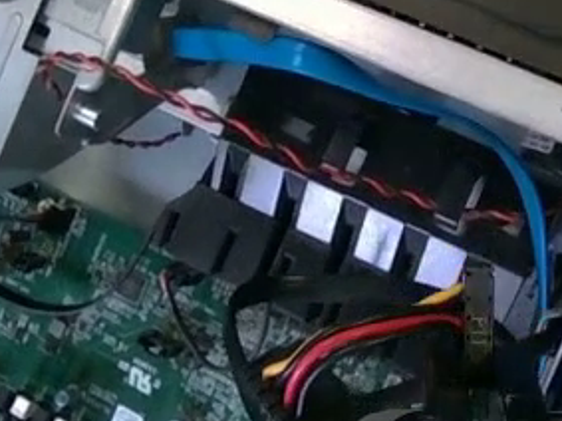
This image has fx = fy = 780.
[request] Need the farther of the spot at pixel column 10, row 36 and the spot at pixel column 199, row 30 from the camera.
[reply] the spot at pixel column 10, row 36
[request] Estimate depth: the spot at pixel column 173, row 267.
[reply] 33.5cm
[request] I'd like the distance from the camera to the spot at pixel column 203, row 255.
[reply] 26.2cm
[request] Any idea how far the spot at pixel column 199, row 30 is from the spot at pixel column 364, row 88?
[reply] 4.7cm
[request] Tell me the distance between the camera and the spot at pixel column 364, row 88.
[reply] 17.8cm
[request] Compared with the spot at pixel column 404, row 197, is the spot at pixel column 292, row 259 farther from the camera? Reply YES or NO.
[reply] YES
